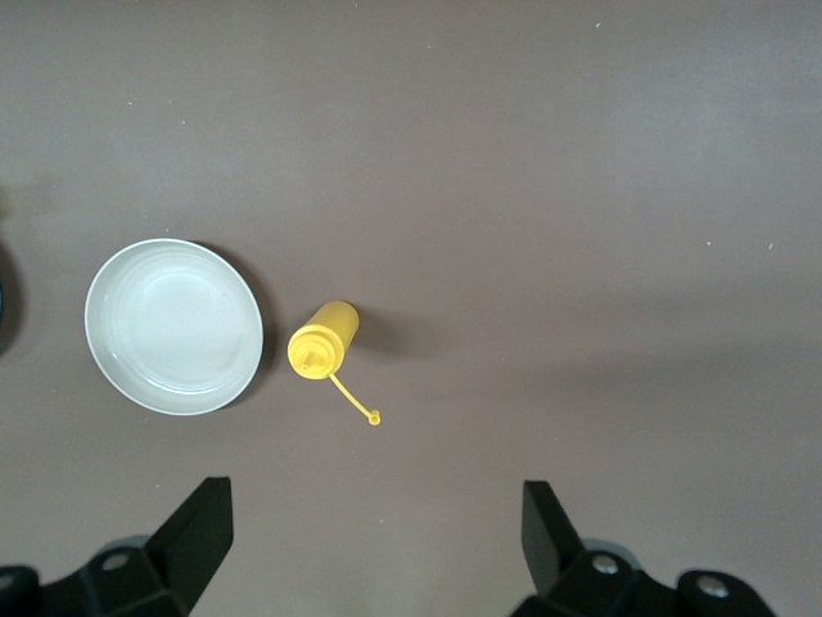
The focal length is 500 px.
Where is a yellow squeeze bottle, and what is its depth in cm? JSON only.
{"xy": [317, 346], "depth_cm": 40.6}
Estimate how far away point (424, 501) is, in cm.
59.5
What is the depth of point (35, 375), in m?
0.58
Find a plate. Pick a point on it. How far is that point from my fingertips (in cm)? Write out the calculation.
Where the fingertips would meet: at (381, 491), depth ≈ 16.4 cm
Plate: at (172, 314), depth ≈ 55.4 cm
Forward = object depth − fingertip depth = 55.4 − 16.4 = 39.0 cm
Right of the fingertips ≈ -25.9 cm
Down from the fingertips ≈ -5.5 cm
Distance = √(forward² + right² + down²) = √(39.0² + (-25.9)² + (-5.5)²) = 47.1 cm
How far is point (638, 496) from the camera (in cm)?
58.4
